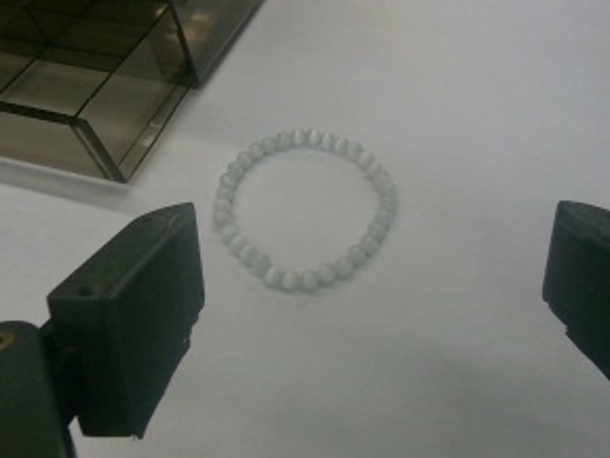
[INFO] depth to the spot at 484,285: 14 centimeters.
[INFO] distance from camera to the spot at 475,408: 12 centimeters.
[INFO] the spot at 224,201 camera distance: 16 centimeters.
